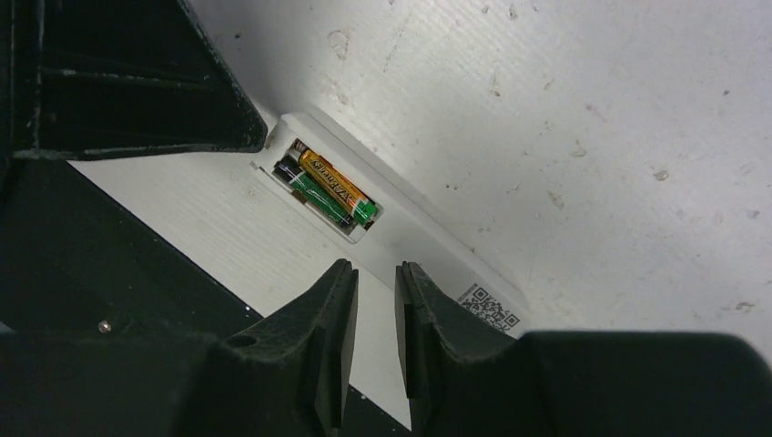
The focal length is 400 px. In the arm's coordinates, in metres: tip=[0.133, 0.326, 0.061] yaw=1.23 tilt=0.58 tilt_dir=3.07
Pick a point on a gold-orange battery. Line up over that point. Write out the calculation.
Gold-orange battery: pixel (360, 207)
Where the gripper would land: (388, 235)
Error right in the picture: about -0.012 m
Error up in the picture: about 0.014 m
Picture right, in the arm's axes = (cos(yaw), sin(yaw)) = (cos(1.23), sin(1.23)) = (0.334, 0.942)
Picture up, in the arm's axes = (-sin(yaw), cos(yaw)) = (-0.942, 0.334)
Move = error right * picture right + error up * picture up = -0.012 * (0.334, 0.942) + 0.014 * (-0.942, 0.334) = (-0.017, -0.007) m
New position = tip + move = (0.133, 0.326) + (-0.017, -0.007) = (0.116, 0.319) m
Length of the move = sqrt((-0.017)^2 + (-0.007)^2) = 0.018 m
Already lined up (within 0.02 m)? 0.018 < 0.02, so yes
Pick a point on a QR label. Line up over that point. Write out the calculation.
QR label: pixel (475, 299)
Where the gripper would land: (388, 235)
Error right in the picture: about 0.041 m
Error up in the picture: about -0.029 m
Picture right, in the arm's axes = (cos(yaw), sin(yaw)) = (cos(1.23), sin(1.23)) = (0.334, 0.942)
Picture up, in the arm's axes = (-sin(yaw), cos(yaw)) = (-0.942, 0.334)
Move = error right * picture right + error up * picture up = 0.041 * (0.334, 0.942) + (-0.029) * (-0.942, 0.334) = (0.041, 0.029) m
New position = tip + move = (0.133, 0.326) + (0.041, 0.029) = (0.174, 0.355) m
Length of the move = sqrt(0.041^2 + 0.029^2) = 0.050 m
Already lined up (within 0.02 m)? 0.050 >= 0.02, so no
